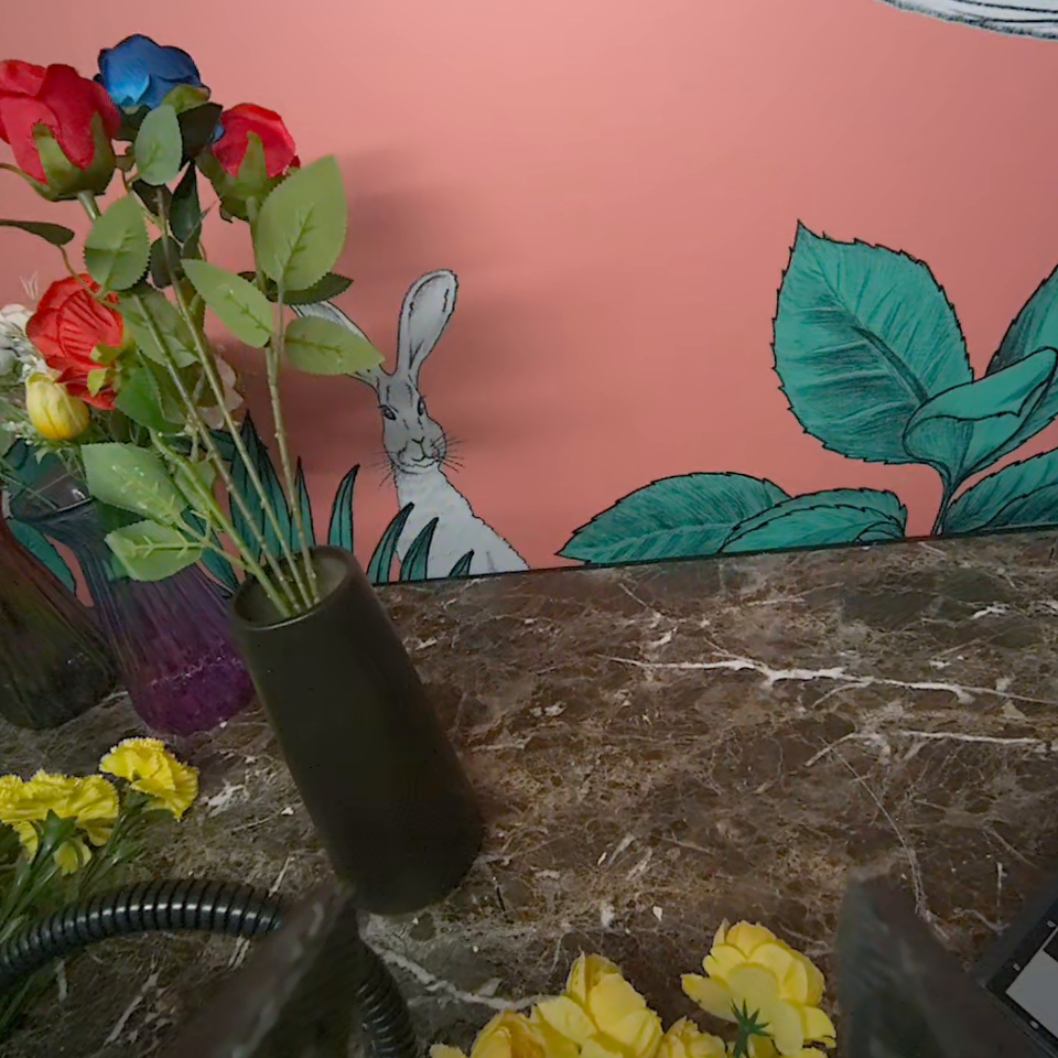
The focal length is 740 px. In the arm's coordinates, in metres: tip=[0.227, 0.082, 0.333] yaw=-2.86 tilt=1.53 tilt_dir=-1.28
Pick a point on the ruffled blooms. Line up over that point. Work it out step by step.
Ruffled blooms: pixel (643, 1047)
Spot straight below the gripper: below the image
Error right in the image: about -0.032 m
Error up in the image: about 0.121 m
Image right, in the arm's axes = (cos(yaw), sin(yaw)) = (cos(-2.86), sin(-2.86)) = (-0.961, -0.278)
Image up, in the arm's axes = (-sin(yaw), cos(yaw)) = (0.278, -0.961)
Move = error right * image right + error up * image up = -0.032 * (-0.961, -0.278) + 0.121 * (0.278, -0.961) = (0.064, -0.107) m
New position = tip + move = (0.227, 0.082) + (0.064, -0.107) = (0.291, -0.025) m
Length of the move = sqrt(0.064^2 + (-0.107)^2) = 0.125 m
Lined up before moving (within 0.02 m)? 0.125 >= 0.02, so no
